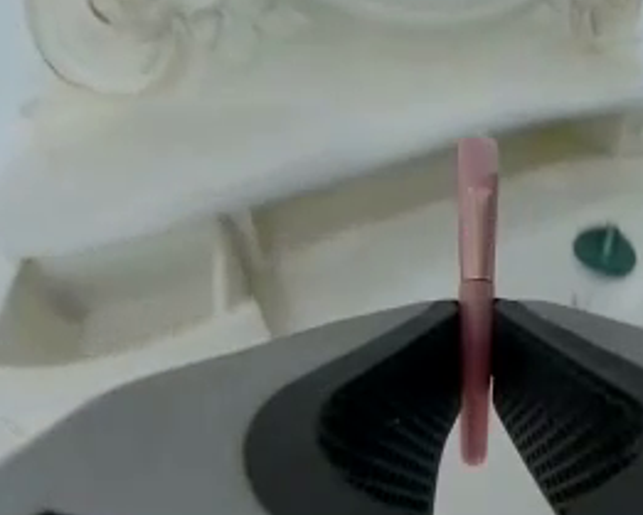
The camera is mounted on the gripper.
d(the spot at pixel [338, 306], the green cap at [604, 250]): 7.9 inches
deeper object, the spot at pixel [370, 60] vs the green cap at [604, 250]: the spot at pixel [370, 60]
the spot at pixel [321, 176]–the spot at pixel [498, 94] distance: 7.0 inches
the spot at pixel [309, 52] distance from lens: 11.3 inches
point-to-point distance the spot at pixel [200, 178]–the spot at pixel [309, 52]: 5.4 inches
